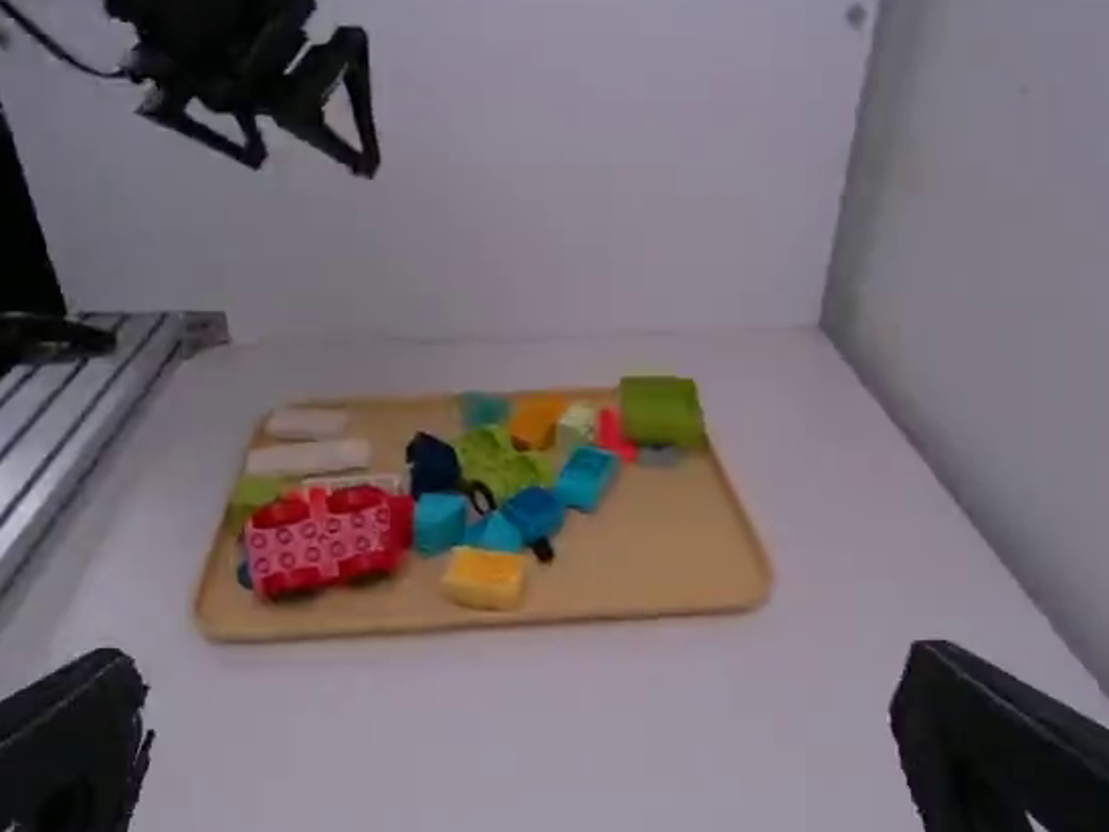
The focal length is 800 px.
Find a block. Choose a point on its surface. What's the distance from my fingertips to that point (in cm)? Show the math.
Where the fingertips would meet: pixel (523, 689), depth ≈ 9.5 cm
Block: pixel (481, 580), depth ≈ 50.0 cm
Ahead = object depth - fingertip depth = 50.0 - 9.5 = 40.5 cm
Right of the fingertips ≈ -2.3 cm
Down from the fingertips ≈ 8.0 cm
Distance = √(ahead² + right² + down²) = √(40.5² + (-2.3)² + 8.0²) = 41.3 cm
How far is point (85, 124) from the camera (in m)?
0.72
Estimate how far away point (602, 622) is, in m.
0.50
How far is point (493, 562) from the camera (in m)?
0.51
